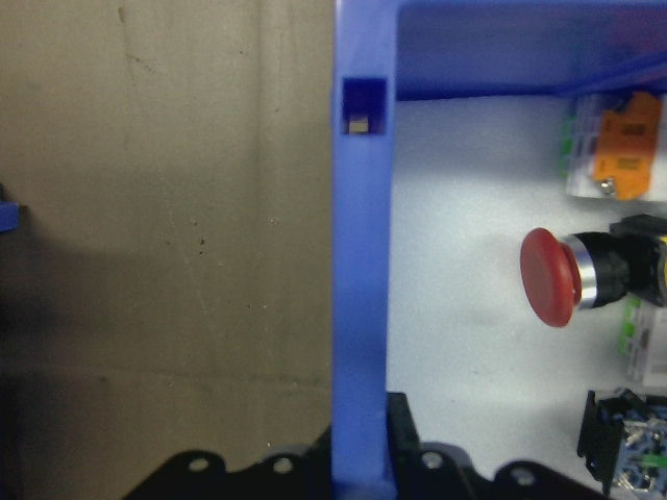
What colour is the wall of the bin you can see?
The wall of the bin is blue.

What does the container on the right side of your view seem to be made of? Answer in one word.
Plastic

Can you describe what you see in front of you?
I'm looking down at a brownish, marked surface on the left and a blue-walled bin with a pale floor on the right. Inside the bin are a mushroom-shaped red push-button, an orange part beside a white and green one, and some other components partly cut off by the edge of the view. Dark gripper parts show along the bottom.

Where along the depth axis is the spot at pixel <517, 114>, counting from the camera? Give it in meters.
Around 0.219 m

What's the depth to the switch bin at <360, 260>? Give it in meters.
Around 0.098 m

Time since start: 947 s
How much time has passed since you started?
947 seconds

